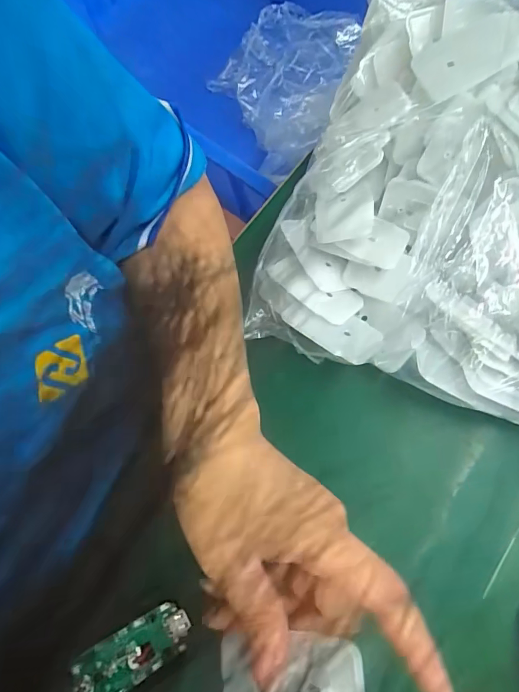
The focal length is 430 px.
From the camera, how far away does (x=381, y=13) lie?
326 mm

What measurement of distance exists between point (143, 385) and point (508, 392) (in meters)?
0.228

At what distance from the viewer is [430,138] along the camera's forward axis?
29.3 cm

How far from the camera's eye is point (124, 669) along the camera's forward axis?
261 mm

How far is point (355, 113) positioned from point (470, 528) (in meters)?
0.319

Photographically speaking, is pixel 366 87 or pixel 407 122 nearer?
pixel 407 122

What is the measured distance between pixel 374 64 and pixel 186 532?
1.122ft

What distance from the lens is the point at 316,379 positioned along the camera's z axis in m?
0.310

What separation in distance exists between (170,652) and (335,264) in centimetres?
27.4

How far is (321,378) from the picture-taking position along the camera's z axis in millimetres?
309

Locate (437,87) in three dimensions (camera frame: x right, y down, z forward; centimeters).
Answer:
(12.5, -17.9, 28.3)

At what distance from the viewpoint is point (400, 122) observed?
292mm

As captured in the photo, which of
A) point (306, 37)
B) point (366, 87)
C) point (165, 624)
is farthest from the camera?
point (306, 37)

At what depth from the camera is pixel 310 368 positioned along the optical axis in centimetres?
30.9

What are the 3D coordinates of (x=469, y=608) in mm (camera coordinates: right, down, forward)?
(143, 180, 269)

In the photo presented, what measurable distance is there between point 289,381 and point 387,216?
0.489ft

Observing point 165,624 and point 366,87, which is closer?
point 165,624

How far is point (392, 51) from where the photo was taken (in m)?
0.310

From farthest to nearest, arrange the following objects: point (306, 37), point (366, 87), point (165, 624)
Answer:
point (306, 37), point (366, 87), point (165, 624)

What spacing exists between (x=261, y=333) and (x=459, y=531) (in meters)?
0.200

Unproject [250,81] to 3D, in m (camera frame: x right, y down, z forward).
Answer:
(-0.008, -0.416, 0.697)

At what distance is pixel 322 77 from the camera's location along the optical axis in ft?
2.057
